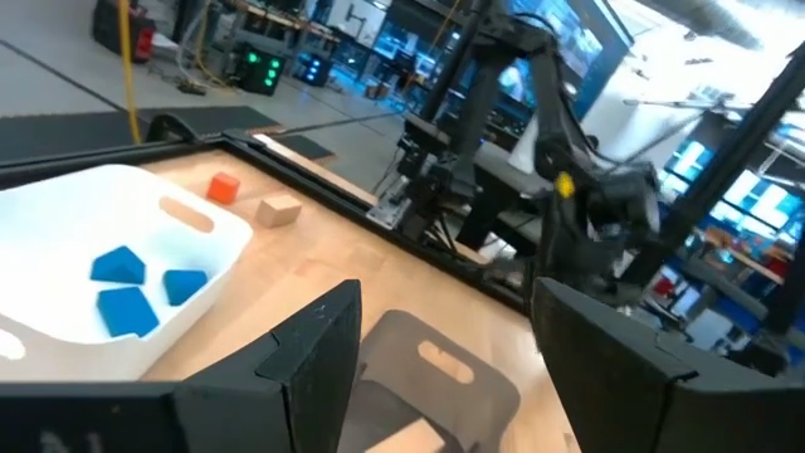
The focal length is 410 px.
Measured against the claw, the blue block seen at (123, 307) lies left.
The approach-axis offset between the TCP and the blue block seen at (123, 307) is 179 mm.
